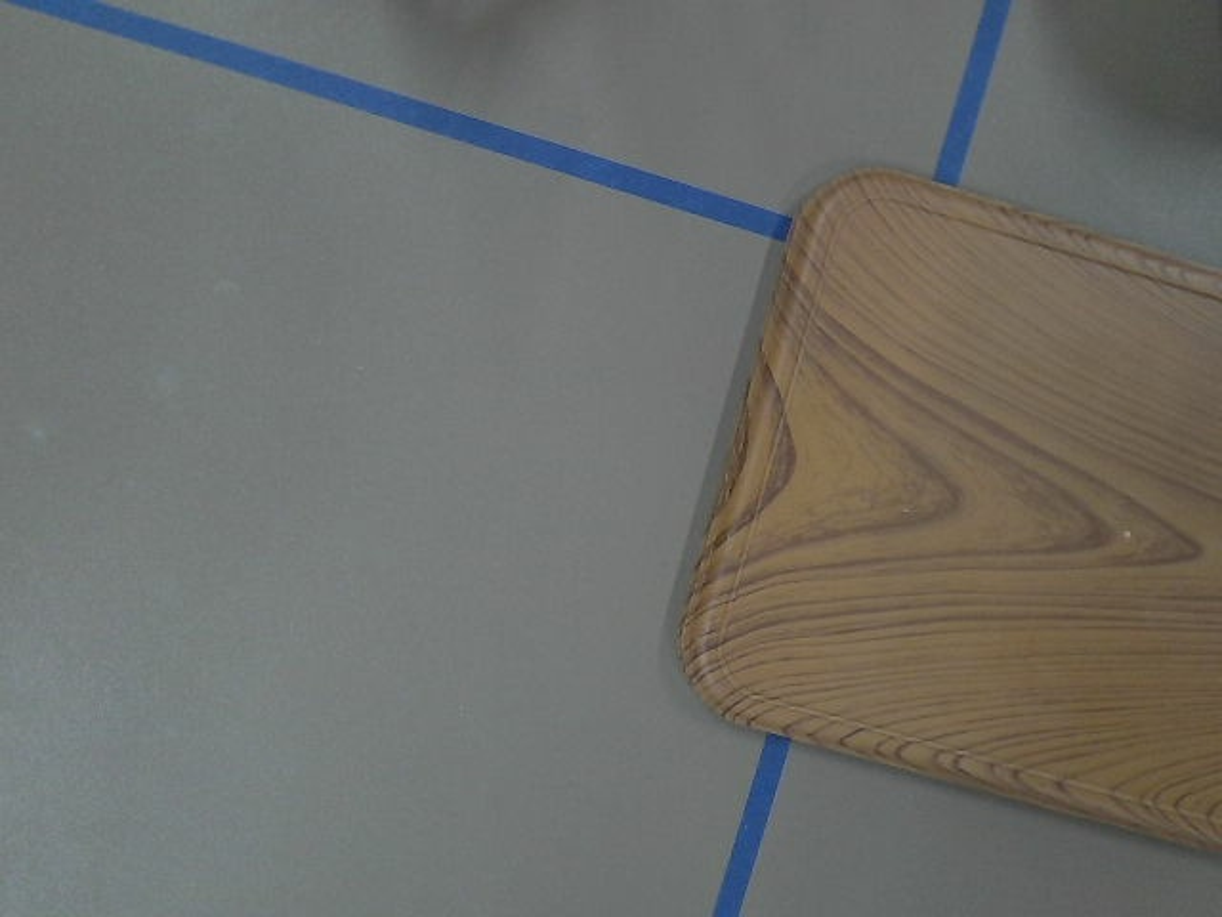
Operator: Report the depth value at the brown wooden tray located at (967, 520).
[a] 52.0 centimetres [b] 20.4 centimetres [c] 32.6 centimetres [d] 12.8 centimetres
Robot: [c]
